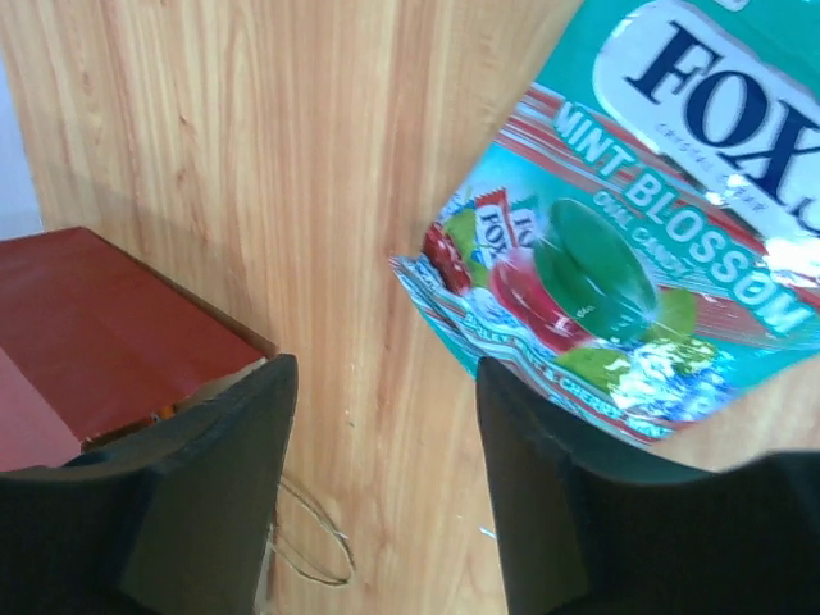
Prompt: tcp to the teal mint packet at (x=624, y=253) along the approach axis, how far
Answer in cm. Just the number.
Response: 3.4

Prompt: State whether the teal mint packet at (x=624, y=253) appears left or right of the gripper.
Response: right

